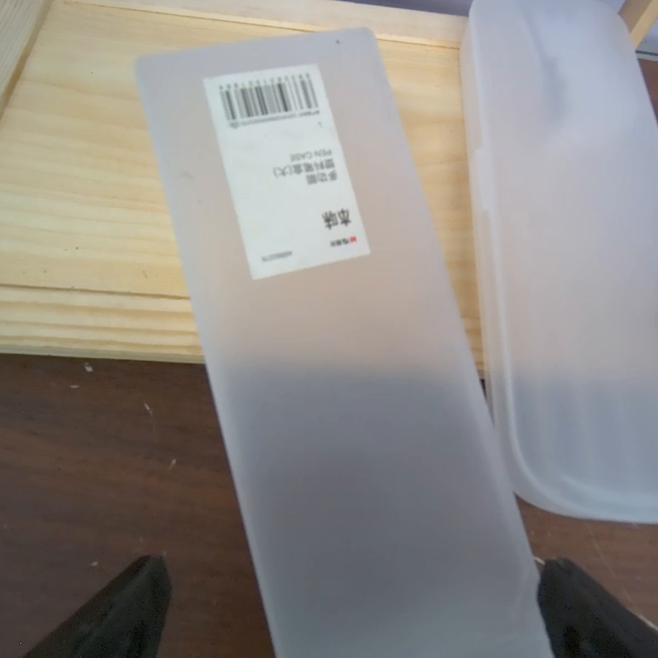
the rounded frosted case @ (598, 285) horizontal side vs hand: right
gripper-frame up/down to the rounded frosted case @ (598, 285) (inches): 1.9 up
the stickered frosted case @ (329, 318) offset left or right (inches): 0.3 left
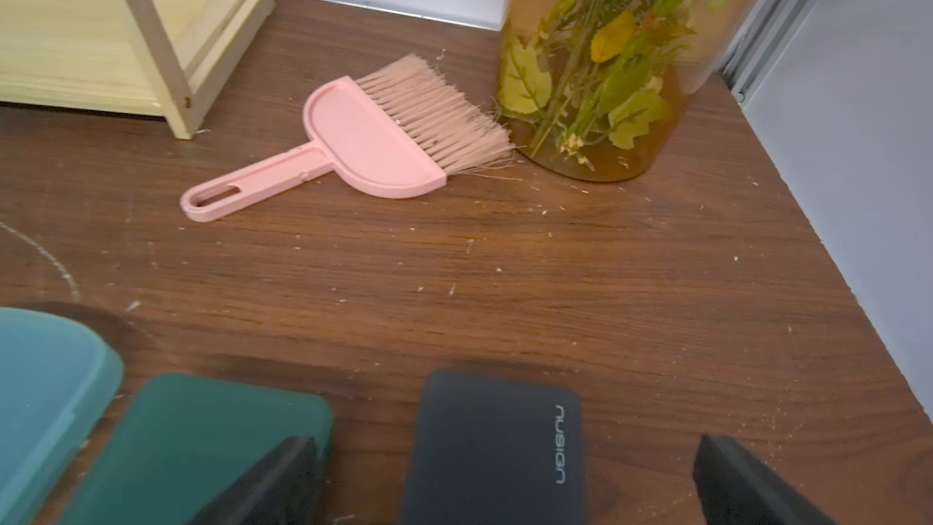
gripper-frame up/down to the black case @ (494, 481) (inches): 2.6 down
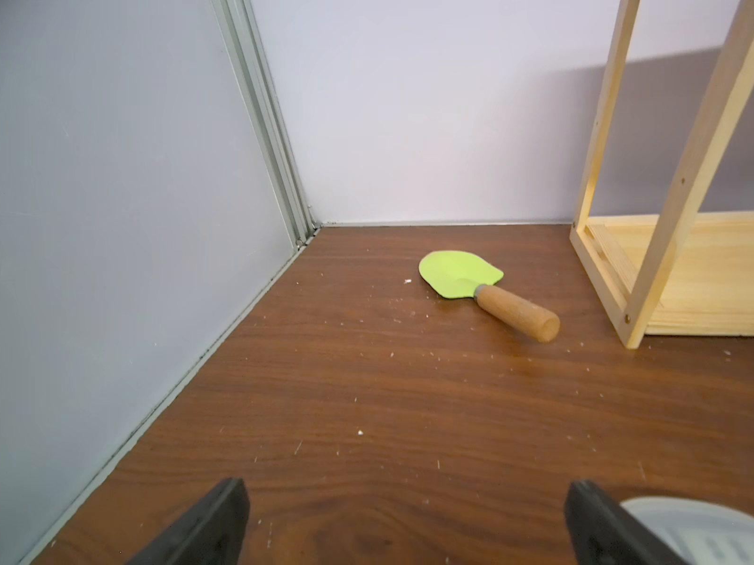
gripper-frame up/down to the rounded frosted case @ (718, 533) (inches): 2.7 down
